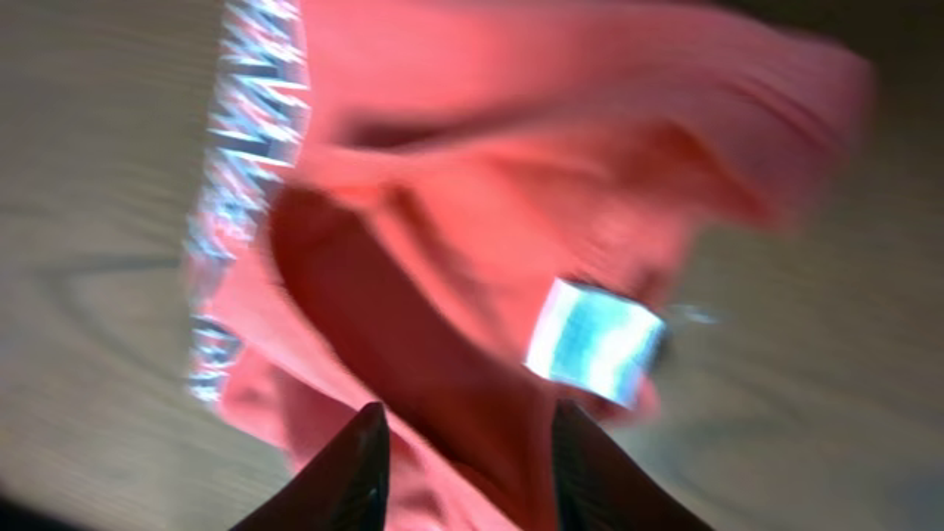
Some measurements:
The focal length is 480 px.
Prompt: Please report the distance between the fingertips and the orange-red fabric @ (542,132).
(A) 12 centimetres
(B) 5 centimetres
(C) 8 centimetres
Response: A

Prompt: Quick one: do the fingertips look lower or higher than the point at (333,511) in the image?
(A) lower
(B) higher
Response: B

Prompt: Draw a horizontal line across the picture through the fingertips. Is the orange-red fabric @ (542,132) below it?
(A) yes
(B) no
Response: B

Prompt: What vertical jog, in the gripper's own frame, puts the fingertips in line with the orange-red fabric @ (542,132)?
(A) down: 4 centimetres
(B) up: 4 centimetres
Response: B

